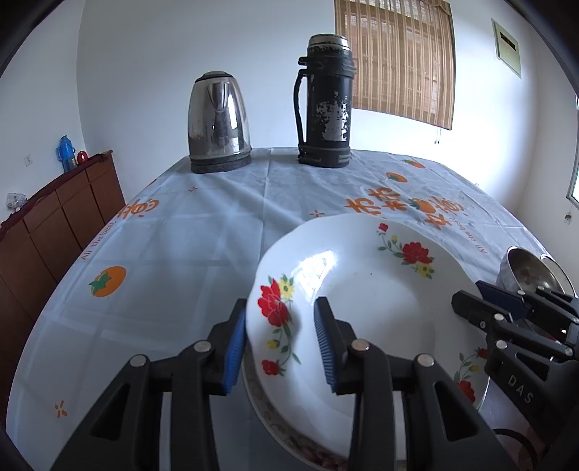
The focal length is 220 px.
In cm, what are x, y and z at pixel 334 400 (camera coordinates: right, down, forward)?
(2.9, 8.6, 10.1)

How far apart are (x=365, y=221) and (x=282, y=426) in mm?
157

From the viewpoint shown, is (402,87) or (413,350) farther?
(402,87)

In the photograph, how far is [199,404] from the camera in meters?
0.048

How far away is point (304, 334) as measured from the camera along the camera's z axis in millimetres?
126

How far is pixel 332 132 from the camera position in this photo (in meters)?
0.434

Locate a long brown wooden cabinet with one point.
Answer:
(61,217)

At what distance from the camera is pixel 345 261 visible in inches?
6.54

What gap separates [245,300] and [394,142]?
2.005 metres

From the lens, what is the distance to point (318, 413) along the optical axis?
0.291ft

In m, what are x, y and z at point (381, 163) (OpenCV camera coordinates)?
(0.274, -0.234, 0.543)

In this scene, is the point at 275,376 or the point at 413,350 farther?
the point at 413,350

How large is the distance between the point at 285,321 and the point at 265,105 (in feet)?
5.710

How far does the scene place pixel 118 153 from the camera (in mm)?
1609

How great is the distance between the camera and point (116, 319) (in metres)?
0.160

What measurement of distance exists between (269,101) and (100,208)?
5.864 feet

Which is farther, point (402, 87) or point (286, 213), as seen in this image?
point (402, 87)

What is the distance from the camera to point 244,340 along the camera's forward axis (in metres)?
0.097
